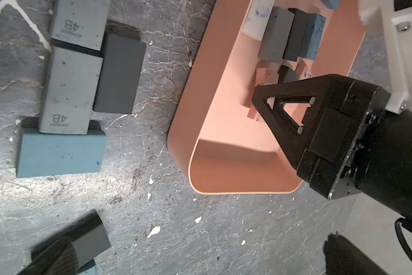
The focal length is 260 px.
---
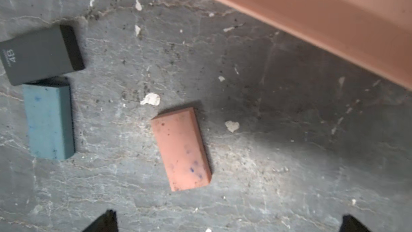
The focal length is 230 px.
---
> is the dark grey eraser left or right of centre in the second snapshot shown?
Left.
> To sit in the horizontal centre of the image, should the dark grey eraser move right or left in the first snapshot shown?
Right.
